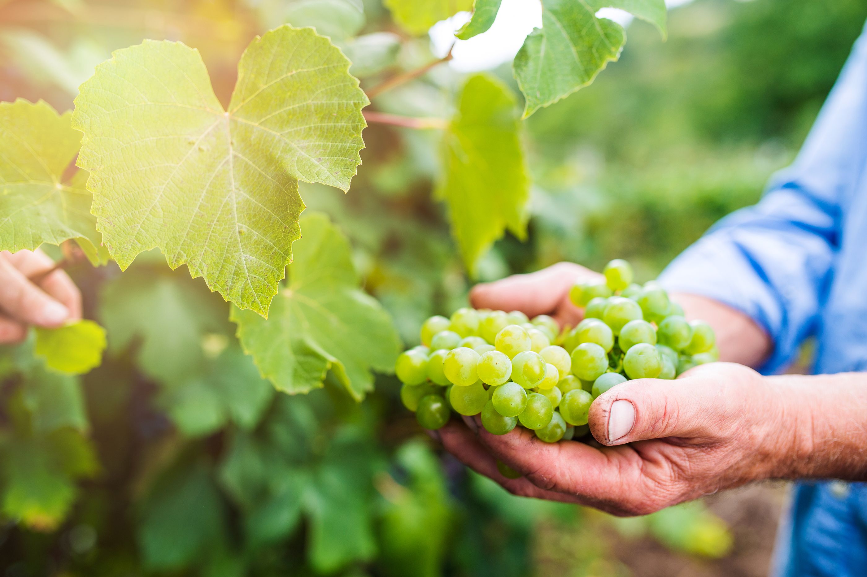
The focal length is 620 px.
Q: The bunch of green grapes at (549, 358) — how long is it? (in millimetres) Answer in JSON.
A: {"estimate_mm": 160}
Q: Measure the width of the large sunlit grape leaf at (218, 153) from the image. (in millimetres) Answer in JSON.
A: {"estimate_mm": 121}
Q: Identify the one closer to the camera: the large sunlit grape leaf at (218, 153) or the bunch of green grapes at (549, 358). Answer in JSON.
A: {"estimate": "large sunlit grape leaf"}
